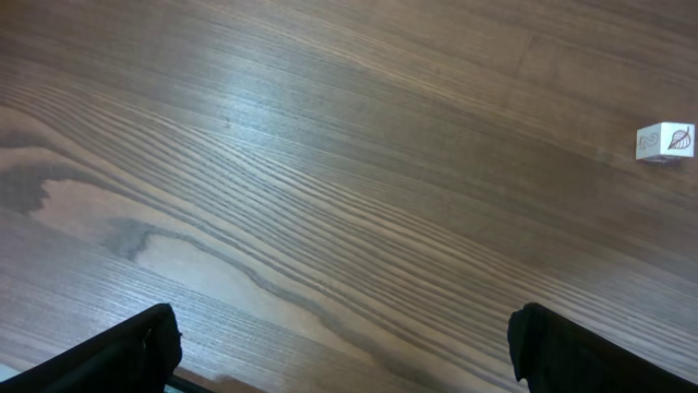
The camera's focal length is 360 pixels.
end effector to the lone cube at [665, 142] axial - 239 mm
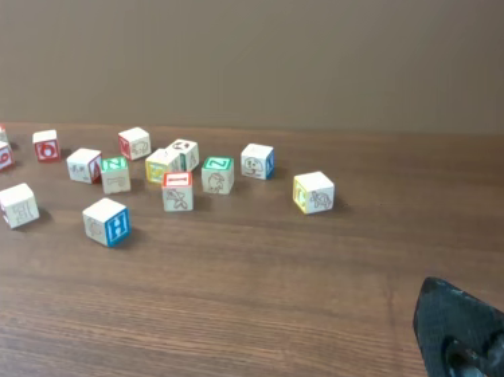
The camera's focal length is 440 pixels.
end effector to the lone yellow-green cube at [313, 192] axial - 300 mm
